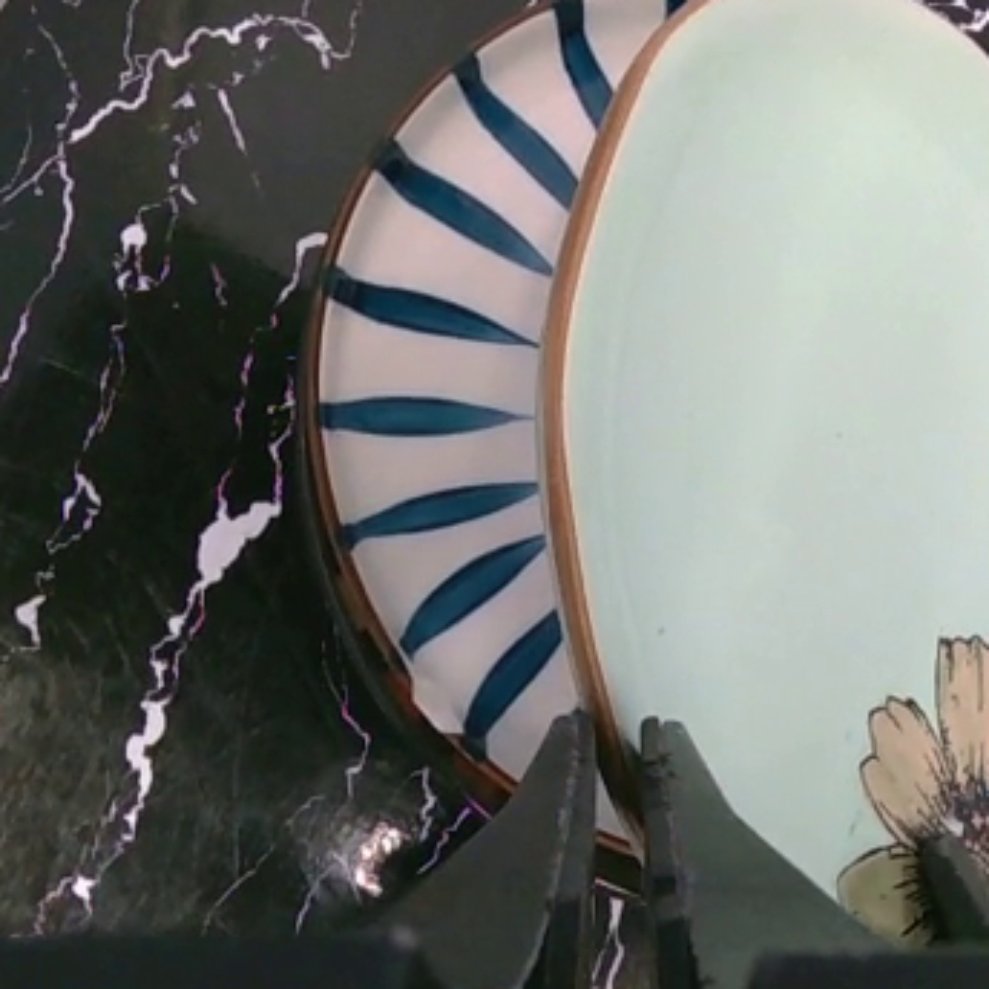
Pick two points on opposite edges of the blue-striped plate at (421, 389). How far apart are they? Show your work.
Real size ≈ 15.0 cm
Edge pixels: (411, 709), (529, 12)
Size in the image = √((529 − 411)² + (709 − 12)²) = 707 px
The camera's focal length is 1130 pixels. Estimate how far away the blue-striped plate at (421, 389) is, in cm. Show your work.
Depth = focal length × real size / size in the image = 1130 × 15.0 / 707 = 24.0 cm
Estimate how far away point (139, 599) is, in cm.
29.6
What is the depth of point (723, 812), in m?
0.11
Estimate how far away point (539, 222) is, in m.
0.24
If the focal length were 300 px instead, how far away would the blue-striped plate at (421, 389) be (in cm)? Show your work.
Depth = focal length × real size / size in the image = 300 × 15.0 / 707 = 6.4 cm
